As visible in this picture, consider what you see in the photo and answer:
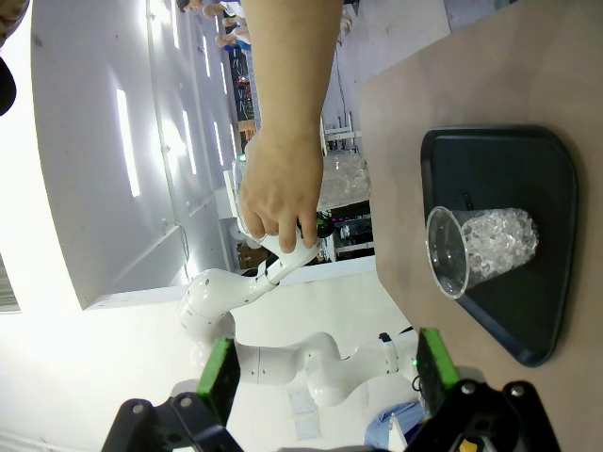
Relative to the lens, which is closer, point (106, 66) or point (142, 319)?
point (142, 319)

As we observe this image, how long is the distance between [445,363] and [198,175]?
5395 millimetres

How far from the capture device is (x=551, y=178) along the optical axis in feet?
0.850

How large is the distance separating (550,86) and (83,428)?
338.9 cm

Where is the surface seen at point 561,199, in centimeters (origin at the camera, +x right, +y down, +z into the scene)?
(24.5, -3.6, 25.0)

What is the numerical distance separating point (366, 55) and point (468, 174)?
3323mm

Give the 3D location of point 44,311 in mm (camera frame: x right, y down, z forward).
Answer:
(-1848, 534, 1893)

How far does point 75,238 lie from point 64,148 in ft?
2.117

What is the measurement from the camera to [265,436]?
2222 millimetres

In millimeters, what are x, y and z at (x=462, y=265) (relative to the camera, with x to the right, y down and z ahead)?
(173, 30, 333)

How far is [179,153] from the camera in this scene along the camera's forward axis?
4.368m

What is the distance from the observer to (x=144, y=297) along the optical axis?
2051mm

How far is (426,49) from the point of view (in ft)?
1.482

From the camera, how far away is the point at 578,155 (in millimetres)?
218

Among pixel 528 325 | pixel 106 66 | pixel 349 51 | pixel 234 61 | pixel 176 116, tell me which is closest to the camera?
pixel 528 325

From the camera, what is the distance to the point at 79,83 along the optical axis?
2.038m

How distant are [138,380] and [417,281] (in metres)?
2.156

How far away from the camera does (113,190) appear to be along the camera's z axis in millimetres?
2582

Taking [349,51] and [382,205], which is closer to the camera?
[382,205]

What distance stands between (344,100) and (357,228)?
2070 mm

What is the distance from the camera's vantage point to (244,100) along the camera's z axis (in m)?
7.473

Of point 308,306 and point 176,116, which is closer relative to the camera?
point 308,306

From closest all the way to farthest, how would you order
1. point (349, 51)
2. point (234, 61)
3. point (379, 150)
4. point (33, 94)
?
1. point (379, 150)
2. point (33, 94)
3. point (349, 51)
4. point (234, 61)
